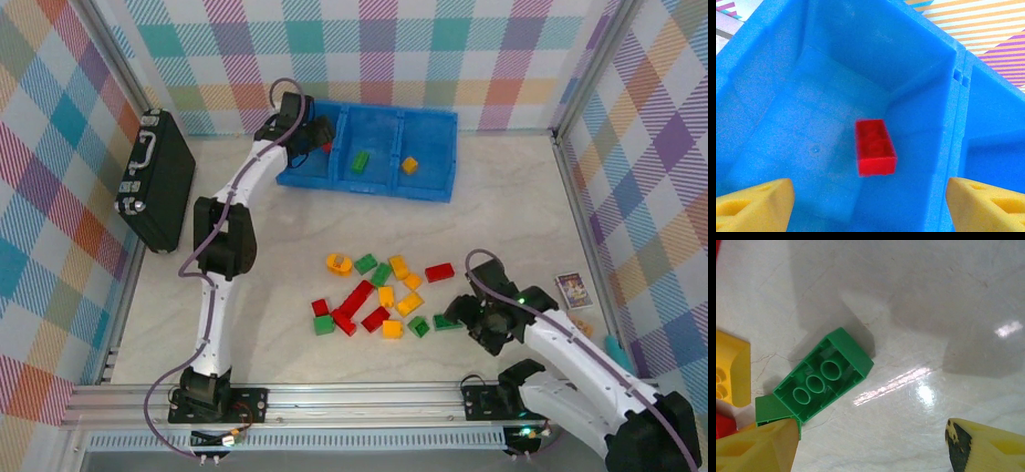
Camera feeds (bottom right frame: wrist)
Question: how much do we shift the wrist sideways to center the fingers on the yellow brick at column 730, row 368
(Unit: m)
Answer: 0.105 left

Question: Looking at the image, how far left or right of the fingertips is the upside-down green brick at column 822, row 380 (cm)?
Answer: 2.9 left

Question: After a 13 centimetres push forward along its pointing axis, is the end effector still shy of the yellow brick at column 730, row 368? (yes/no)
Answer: no

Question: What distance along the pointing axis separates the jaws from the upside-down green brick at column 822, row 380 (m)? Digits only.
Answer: 0.028

